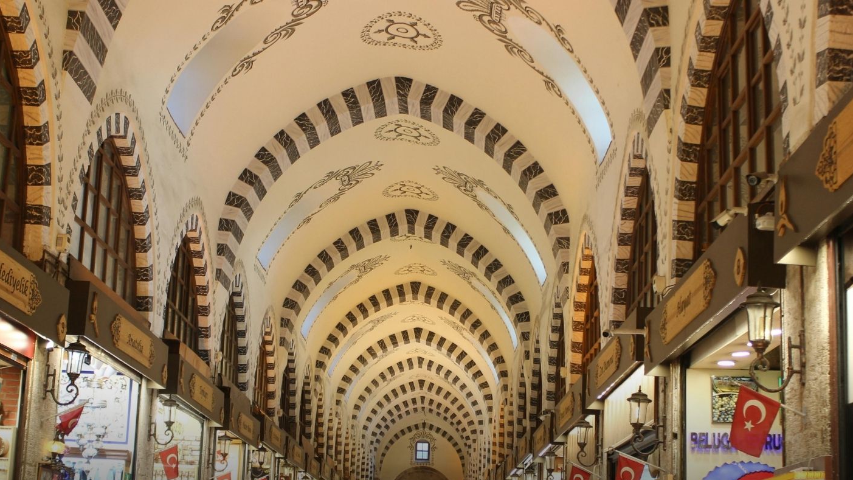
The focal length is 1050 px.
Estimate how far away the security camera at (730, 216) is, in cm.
550.8
